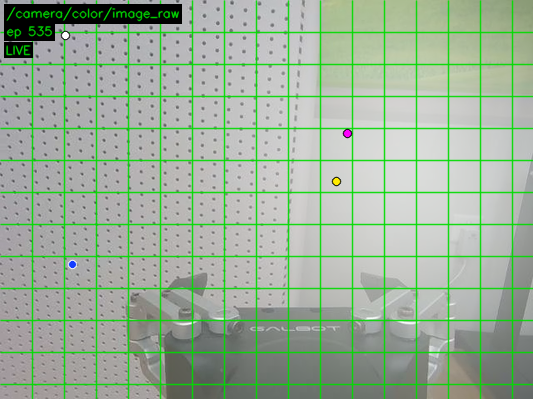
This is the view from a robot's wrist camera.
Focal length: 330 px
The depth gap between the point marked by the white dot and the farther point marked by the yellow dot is 55cm.
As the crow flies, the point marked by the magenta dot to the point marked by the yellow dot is 14cm.
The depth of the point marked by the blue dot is 51cm.
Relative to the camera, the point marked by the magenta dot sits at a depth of 95cm.
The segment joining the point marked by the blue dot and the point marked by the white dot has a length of 33cm.
